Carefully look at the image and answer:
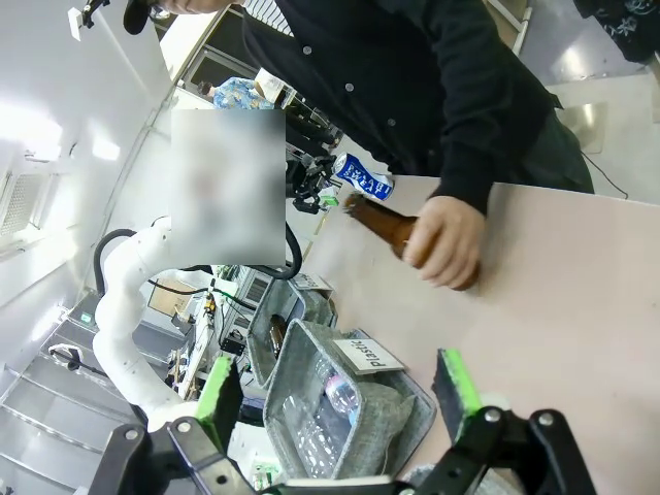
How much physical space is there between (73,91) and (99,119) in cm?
81.6

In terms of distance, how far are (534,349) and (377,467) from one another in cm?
23.9

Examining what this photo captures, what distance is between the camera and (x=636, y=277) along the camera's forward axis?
268mm

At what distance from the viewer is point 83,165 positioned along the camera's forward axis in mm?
3267

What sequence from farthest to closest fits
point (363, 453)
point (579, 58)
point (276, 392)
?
point (579, 58) → point (276, 392) → point (363, 453)

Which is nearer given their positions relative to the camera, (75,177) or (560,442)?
(560,442)

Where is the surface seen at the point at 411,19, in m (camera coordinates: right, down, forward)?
(0.127, -0.367, 0.488)

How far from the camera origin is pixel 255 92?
159.05 inches

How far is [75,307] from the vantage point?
452.3 centimetres

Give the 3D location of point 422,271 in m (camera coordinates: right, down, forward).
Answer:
(0.110, 0.020, 0.436)

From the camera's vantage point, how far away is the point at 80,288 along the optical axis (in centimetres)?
460.3

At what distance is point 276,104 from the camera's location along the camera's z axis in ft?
14.061

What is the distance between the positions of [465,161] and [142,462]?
18.27 inches

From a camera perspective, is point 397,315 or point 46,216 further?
point 46,216

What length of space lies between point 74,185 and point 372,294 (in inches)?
153.36

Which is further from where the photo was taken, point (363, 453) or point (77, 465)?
point (77, 465)

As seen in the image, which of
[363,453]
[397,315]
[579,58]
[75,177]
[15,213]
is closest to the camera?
[363,453]

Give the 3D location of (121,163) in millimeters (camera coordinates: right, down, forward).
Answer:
(-2855, -1254, 4430)

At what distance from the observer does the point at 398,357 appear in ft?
1.783

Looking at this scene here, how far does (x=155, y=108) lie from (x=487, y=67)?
5.470 m

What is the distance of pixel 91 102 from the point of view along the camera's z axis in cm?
277.3

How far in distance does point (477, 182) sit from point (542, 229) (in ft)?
0.335

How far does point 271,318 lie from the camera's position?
998mm
